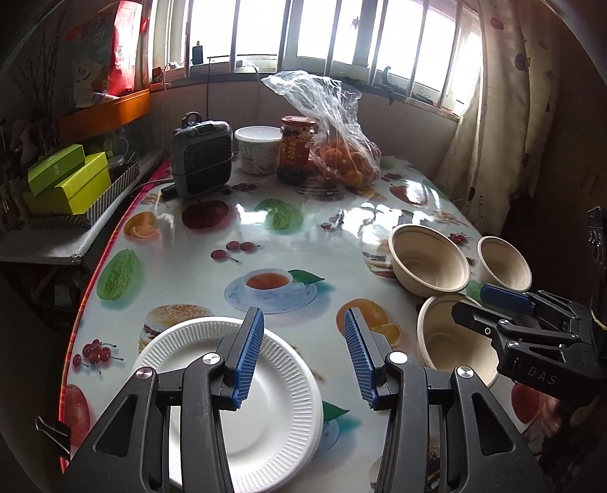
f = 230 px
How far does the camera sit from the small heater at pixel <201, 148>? 33.2 cm or so.
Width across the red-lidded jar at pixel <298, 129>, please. Approximately 5.5 cm.
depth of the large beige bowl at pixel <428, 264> 32.7 cm or so.
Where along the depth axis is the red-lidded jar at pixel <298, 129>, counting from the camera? Depth: 38.6 cm.
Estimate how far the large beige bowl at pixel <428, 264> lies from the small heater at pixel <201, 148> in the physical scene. The distance is about 41.3 cm.
